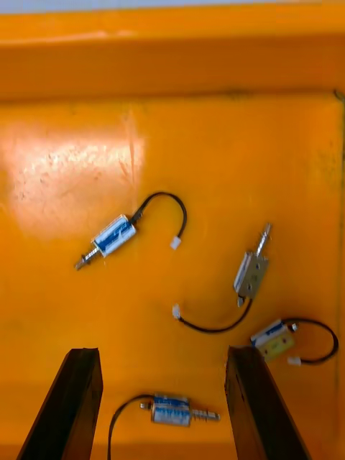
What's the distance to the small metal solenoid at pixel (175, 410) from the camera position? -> 20.6 cm
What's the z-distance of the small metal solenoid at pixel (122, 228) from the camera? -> 19.6 cm
